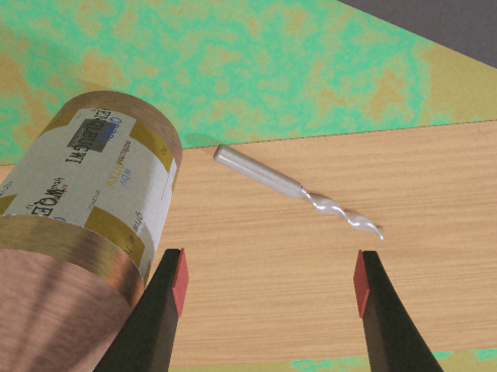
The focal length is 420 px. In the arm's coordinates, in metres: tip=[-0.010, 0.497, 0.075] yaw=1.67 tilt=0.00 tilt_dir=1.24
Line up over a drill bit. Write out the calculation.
Drill bit: at (291, 187)
Spot straight below the gripper: (272, 153)
Gap right in the picture ≈ 0.009 m
Gap up in the picture ≈ -0.015 m
Picture right, in the arm's axes = (cos(yaw), sin(yaw)) = (cos(1.67), sin(1.67)) = (-0.099, 0.995)
Picture up, in the arm's axes = (-sin(yaw), cos(yaw)) = (-0.995, -0.099)
Move = gap right * picture right + gap up * picture up = 0.009 * (-0.099, 0.995) + (-0.015) * (-0.995, -0.099) = (0.014, 0.010) m
Target = tip + move = (-0.010, 0.497) + (0.014, 0.010) = (0.004, 0.507) m
Distance to move = sqrt(0.014^2 + 0.010^2) = 0.017 m
Already lined up (within 0.02 m)? 0.017 < 0.02, so yes
